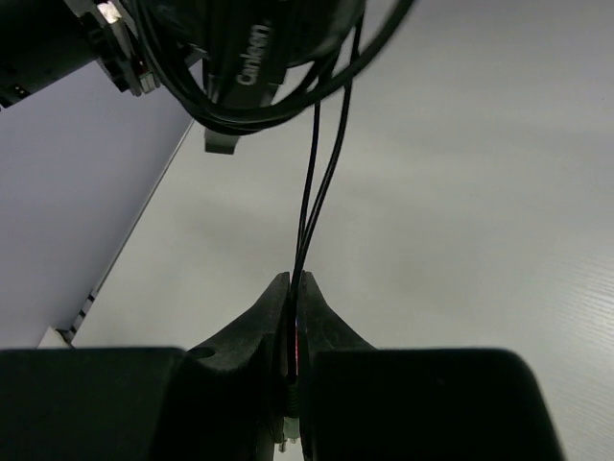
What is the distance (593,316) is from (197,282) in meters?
0.417

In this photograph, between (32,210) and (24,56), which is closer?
(24,56)

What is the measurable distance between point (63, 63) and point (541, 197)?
1.129 ft

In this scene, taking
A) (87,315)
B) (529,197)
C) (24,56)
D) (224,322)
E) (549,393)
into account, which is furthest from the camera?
(87,315)

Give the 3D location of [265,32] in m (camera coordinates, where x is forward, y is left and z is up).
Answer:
(0.102, 0.012, 0.054)

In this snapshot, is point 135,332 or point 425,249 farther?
point 135,332

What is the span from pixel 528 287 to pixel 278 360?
0.907 feet

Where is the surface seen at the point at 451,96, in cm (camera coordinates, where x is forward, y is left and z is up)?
(39.7, -15.0, 14.4)

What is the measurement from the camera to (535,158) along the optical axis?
32.6 centimetres

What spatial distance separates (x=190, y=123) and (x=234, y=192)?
217 millimetres

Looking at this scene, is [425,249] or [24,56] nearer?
[24,56]

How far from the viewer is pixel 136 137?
2.114 feet

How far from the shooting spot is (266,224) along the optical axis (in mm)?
470

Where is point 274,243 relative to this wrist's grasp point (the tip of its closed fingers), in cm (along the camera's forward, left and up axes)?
(30.0, 3.5, 0.7)

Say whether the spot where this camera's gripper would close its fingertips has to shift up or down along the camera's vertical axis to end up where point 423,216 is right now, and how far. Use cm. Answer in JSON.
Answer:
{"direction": "up", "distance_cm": 3.5}

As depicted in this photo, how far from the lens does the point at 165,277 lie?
535mm

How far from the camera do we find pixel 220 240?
1.649 ft

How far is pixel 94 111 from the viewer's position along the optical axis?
23.17 inches

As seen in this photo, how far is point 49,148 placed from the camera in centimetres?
56.2

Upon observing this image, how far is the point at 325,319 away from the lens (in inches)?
3.81

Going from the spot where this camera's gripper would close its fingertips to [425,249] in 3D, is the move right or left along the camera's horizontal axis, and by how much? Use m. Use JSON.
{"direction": "right", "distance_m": 0.112}

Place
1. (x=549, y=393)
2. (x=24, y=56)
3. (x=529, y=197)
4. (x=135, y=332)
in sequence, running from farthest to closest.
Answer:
(x=135, y=332)
(x=529, y=197)
(x=549, y=393)
(x=24, y=56)

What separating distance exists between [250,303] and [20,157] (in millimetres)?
411

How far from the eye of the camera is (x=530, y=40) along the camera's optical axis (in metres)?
0.373

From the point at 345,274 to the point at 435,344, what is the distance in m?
0.109

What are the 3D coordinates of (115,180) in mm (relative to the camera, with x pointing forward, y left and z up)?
(641, 329, 91)

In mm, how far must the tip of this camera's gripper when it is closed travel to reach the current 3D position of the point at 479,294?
219
